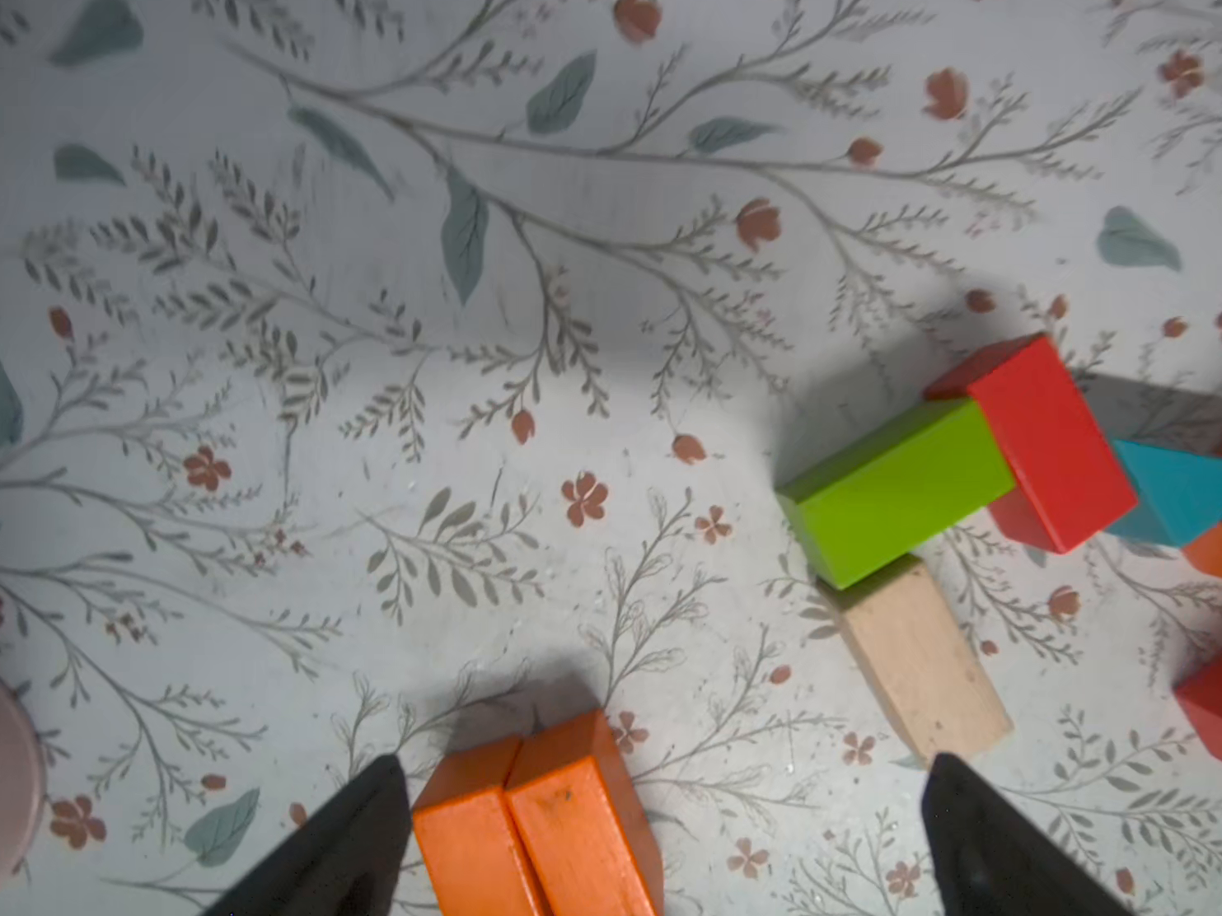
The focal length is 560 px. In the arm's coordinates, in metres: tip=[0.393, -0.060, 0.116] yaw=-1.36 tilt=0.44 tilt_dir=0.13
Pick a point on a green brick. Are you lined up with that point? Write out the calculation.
Green brick: at (924, 470)
Where the gripper would land: (651, 614)
Offset right in the picture ≈ 0.081 m
Offset up in the picture ≈ 0.048 m
Picture right, in the arm's axes = (cos(yaw), sin(yaw)) = (cos(-1.36), sin(-1.36)) = (0.209, -0.978)
Picture up, in the arm's axes = (-sin(yaw), cos(yaw)) = (0.978, 0.209)
Move = offset right × picture right + offset up × picture up = 0.081 × (0.209, -0.978) + 0.048 × (0.978, 0.209) = (0.064, -0.069) m
Target = tip + move = (0.393, -0.060) + (0.064, -0.069) = (0.457, -0.129) m
Length of the move = √(0.064² + (-0.069)²) = 0.094 m
Lined up (within 0.02 m)? 0.094 ≥ 0.02, so no
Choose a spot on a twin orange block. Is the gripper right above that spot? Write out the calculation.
Twin orange block: at (528, 820)
Where the gripper would land: (651, 614)
Offset right in the picture ≈ -0.037 m
Offset up in the picture ≈ -0.050 m
Picture right, in the arm's axes = (cos(yaw), sin(yaw)) = (cos(-1.36), sin(-1.36)) = (0.209, -0.978)
Picture up, in the arm's axes = (-sin(yaw), cos(yaw)) = (0.978, 0.209)
Move = offset right × picture right + offset up × picture up = -0.037 × (0.209, -0.978) + (-0.050) × (0.978, 0.209) = (-0.057, 0.026) m
Target = tip + move = (0.393, -0.060) + (-0.057, 0.026) = (0.336, -0.034) m
Length of the move = √((-0.057)² + 0.026²) = 0.063 m
Lined up (within 0.02 m)? 0.063 ≥ 0.02, so no
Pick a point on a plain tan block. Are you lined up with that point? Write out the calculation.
Plain tan block: at (919, 662)
Where the gripper would land: (651, 614)
Offset right in the picture ≈ 0.081 m
Offset up in the picture ≈ -0.007 m
Picture right, in the arm's axes = (cos(yaw), sin(yaw)) = (cos(-1.36), sin(-1.36)) = (0.209, -0.978)
Picture up, in the arm's axes = (-sin(yaw), cos(yaw)) = (0.978, 0.209)
Move = offset right × picture right + offset up × picture up = 0.081 × (0.209, -0.978) + (-0.007) × (0.978, 0.209) = (0.010, -0.081) m
Target = tip + move = (0.393, -0.060) + (0.010, -0.081) = (0.403, -0.141) m
Length of the move = √(0.010² + (-0.081)²) = 0.082 m
Lined up (within 0.02 m)? 0.082 ≥ 0.02, so no
